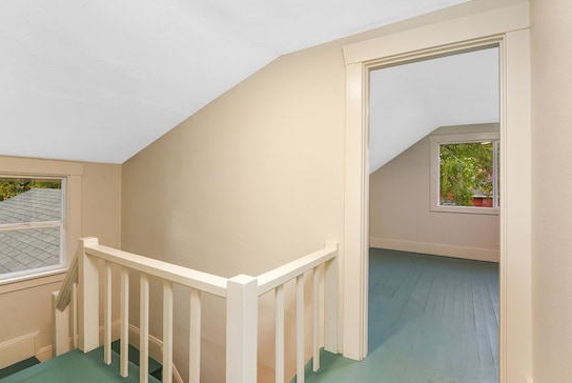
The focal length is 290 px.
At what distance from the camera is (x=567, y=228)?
882 mm

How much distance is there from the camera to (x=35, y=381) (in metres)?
1.58

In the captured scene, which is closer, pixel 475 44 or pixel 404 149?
pixel 475 44

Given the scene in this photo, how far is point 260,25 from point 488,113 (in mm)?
3349

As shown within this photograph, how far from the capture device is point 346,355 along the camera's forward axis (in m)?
1.77

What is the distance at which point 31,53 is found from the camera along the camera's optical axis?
1.61 m

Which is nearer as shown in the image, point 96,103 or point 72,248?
point 96,103

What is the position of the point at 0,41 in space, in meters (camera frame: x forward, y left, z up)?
(1.50, 1.48, 0.78)

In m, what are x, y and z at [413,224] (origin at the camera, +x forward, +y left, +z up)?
(4.71, -2.07, -0.53)

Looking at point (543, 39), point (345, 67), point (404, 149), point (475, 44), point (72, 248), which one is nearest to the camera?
point (543, 39)

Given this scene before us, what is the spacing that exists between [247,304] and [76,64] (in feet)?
5.85

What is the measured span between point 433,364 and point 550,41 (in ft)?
5.66

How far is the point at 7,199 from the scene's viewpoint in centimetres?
291

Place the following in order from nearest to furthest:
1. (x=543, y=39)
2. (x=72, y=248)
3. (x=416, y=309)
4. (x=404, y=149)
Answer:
(x=543, y=39)
(x=416, y=309)
(x=72, y=248)
(x=404, y=149)

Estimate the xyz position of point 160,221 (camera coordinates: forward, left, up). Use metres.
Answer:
(3.08, 1.31, -0.31)

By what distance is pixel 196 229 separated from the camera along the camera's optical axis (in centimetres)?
270

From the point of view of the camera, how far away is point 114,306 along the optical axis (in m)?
3.67

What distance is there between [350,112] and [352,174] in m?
0.37

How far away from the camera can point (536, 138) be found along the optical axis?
1200mm

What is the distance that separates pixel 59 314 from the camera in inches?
84.4

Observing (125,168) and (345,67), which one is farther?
(125,168)

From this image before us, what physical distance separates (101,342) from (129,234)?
1.80 m

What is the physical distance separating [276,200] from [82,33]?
1.48 metres
